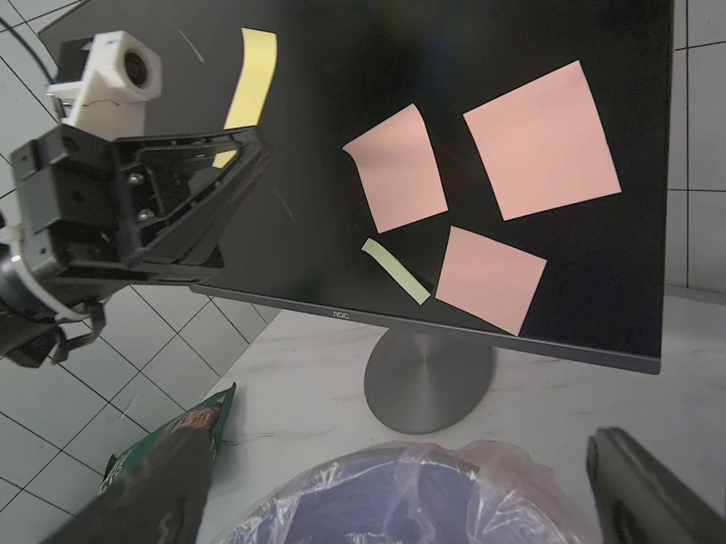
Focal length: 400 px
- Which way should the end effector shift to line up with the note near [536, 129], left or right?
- Right.
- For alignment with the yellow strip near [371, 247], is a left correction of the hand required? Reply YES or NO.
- YES.
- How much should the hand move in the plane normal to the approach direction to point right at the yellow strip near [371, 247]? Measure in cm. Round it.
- Left: 3 centimeters, down: 10 centimeters.
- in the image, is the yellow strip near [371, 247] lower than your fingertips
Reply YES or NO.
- NO.
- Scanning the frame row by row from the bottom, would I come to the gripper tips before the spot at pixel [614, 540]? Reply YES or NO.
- NO.
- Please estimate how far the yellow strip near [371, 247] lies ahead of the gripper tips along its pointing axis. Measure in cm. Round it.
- Approx. 27 centimeters.
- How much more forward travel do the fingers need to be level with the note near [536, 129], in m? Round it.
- Approx. 0.19 meters.
